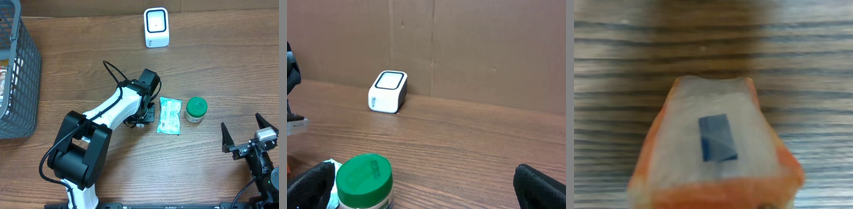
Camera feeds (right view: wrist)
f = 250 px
Estimate the distance that separates the orange packet at <714, 165> and pixel <737, 32>.

0.040 m

Is the orange packet at <714, 165> less than 0.07 m away from where the picture was taken? True or false?

true

Is pixel <737, 32> less than 0.03 m out from the lens? True or false?

false

If I'm looking through this camera, how far away is pixel <716, 63>?

0.077 m

